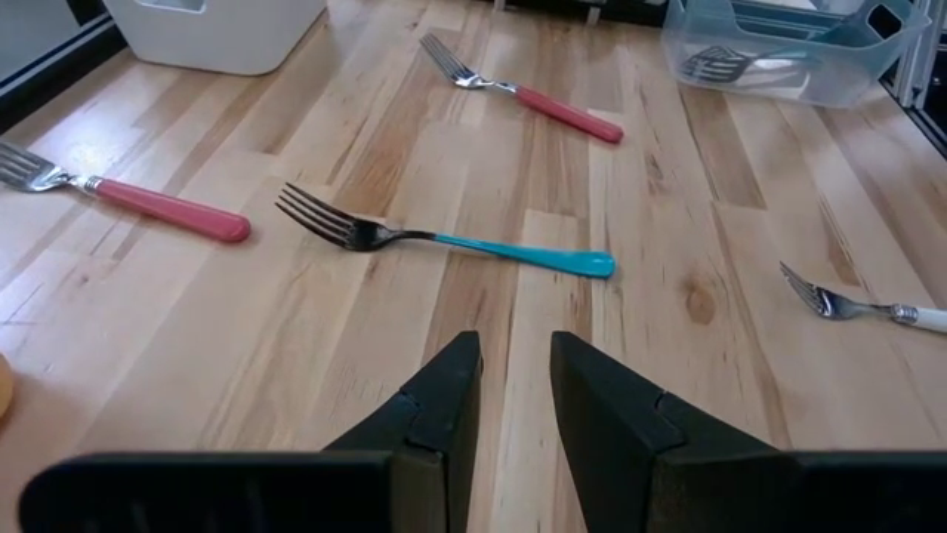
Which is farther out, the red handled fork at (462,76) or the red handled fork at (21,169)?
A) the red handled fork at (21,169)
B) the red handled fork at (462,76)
B) the red handled fork at (462,76)
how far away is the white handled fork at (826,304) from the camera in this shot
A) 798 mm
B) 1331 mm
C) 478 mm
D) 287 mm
D) 287 mm
